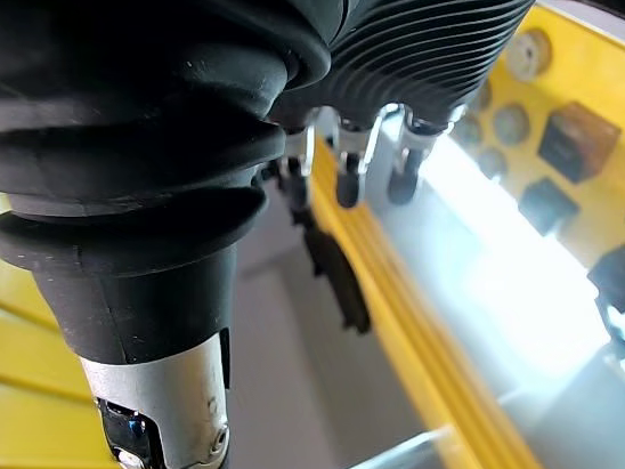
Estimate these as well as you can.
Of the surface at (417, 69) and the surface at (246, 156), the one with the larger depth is the surface at (417, 69).
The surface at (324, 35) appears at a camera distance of 0.073 meters.
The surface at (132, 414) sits 0.074 meters from the camera.
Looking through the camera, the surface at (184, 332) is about 0.072 meters away.
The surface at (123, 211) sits 0.059 meters from the camera.
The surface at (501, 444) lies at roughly 0.370 meters from the camera.
